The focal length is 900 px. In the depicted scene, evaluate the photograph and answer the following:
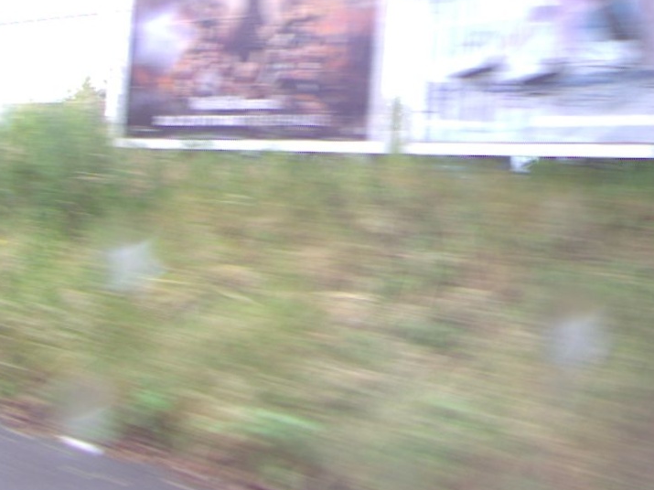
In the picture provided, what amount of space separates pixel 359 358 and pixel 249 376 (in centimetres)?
86

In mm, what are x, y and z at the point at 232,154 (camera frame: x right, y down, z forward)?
(-967, -904, 9554)

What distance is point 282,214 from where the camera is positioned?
7.46 metres

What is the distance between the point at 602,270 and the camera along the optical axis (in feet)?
19.8

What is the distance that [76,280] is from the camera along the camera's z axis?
6784 mm

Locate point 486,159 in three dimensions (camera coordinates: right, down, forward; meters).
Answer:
(1.45, -0.74, 8.10)

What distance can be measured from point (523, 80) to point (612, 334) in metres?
2.92

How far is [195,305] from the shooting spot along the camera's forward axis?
686 centimetres

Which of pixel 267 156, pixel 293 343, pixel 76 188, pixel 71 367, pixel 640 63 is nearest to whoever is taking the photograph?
pixel 293 343

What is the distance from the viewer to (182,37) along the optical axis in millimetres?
10269

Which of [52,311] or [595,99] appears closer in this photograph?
[52,311]

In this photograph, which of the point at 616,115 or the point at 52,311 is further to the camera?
the point at 616,115

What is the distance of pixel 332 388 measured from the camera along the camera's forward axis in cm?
524

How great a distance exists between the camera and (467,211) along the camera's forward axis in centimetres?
687

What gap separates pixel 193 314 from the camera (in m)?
6.90

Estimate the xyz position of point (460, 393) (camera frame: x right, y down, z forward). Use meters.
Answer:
(0.75, 0.80, 4.99)

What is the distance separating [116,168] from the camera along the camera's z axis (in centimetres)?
983

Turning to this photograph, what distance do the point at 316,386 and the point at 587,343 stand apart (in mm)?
1655

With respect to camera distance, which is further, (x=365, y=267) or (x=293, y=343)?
(x=365, y=267)

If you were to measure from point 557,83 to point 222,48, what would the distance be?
3913 mm

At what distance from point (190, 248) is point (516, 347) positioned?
3.47 m

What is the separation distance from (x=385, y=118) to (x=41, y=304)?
3.54 metres

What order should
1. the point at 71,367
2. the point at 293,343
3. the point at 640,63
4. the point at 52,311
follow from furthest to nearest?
the point at 640,63
the point at 52,311
the point at 71,367
the point at 293,343
